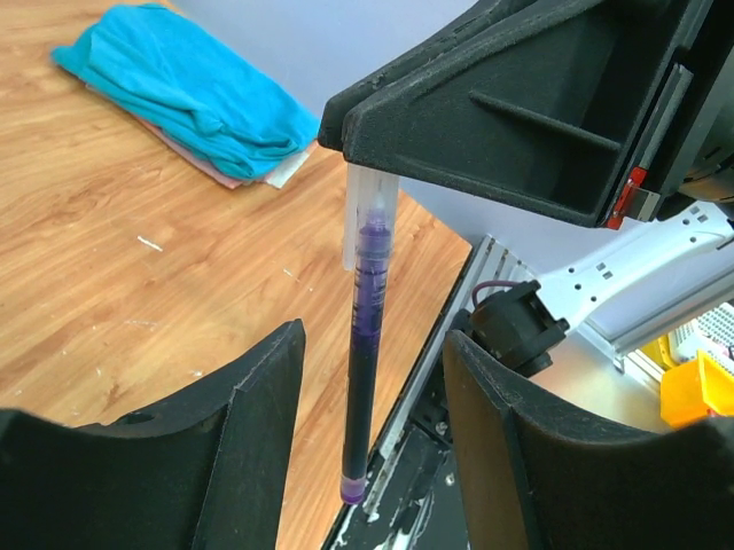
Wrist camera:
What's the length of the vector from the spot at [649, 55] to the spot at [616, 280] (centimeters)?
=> 34.6
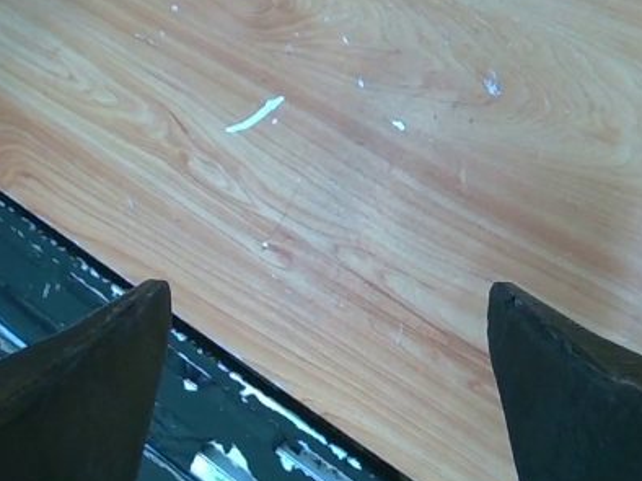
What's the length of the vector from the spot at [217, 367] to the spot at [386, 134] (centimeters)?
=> 14.5
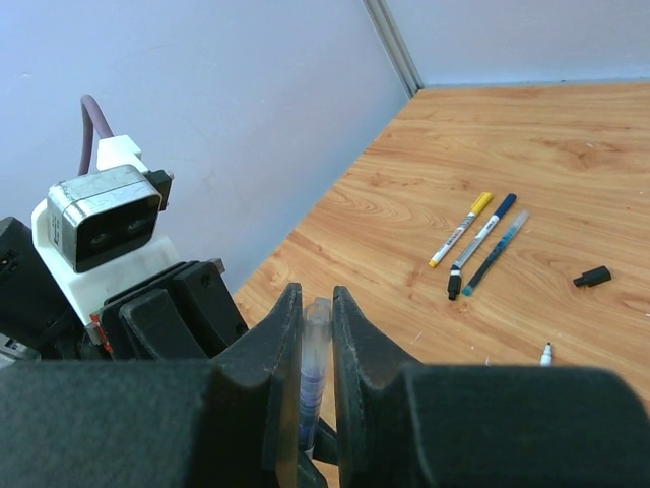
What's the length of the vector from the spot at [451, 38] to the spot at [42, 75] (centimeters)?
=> 71.2
